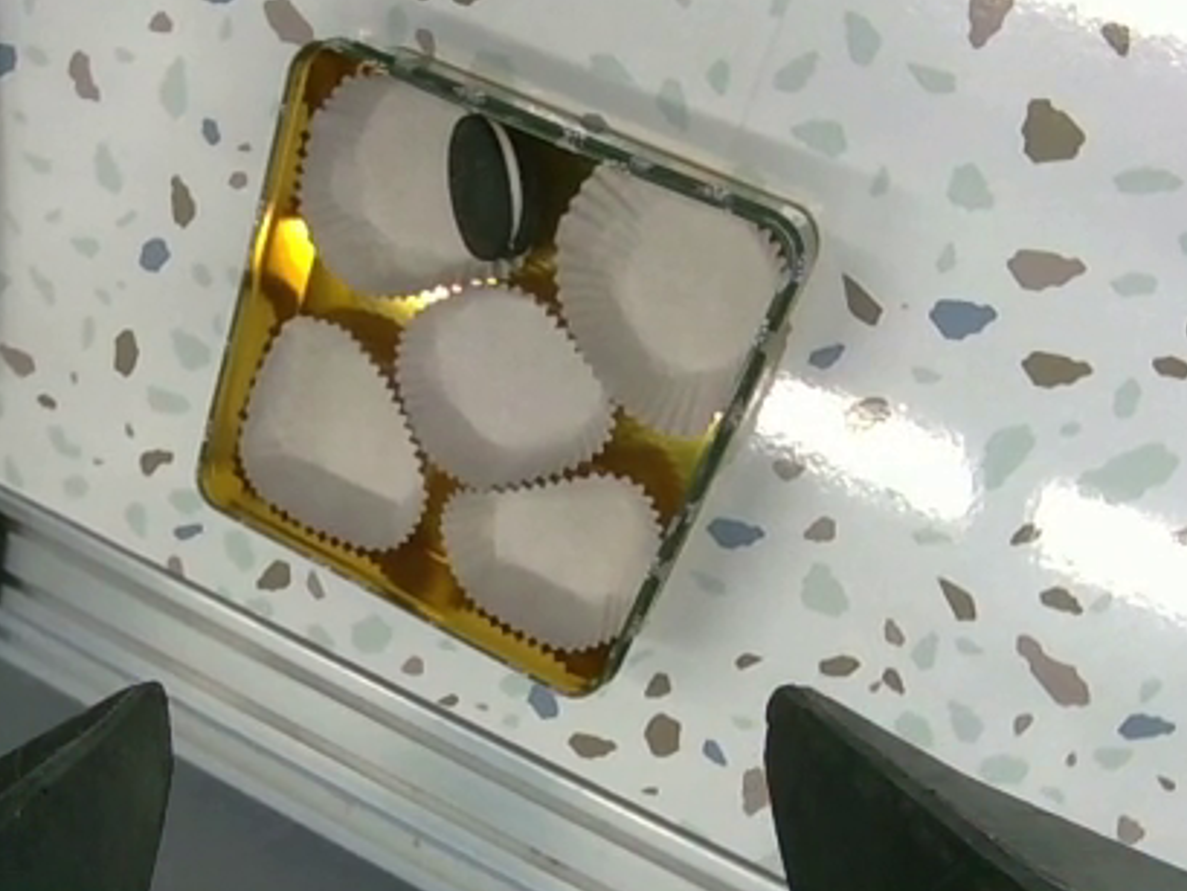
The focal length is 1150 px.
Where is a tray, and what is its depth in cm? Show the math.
Pixel: (288, 282)
Endpoints: (383, 594), (572, 116)
Span in the image = √((572 - 383)² + (594 - 116)²) = 514 px
Real span ≈ 17.9 cm
Distance from the camera = focal length × real span / span in the image = 1150 × 17.9 / 514 = 40.0 cm
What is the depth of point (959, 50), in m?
0.331
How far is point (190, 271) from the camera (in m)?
0.458
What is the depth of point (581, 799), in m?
0.470
